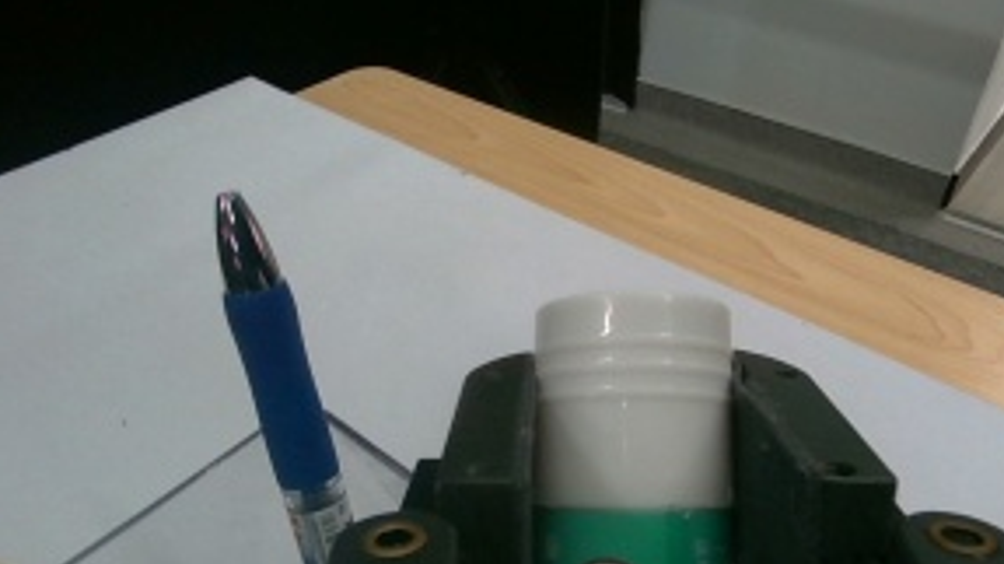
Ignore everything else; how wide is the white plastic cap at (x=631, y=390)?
roughly 0.027 metres
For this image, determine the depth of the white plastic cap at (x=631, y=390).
roughly 0.106 metres
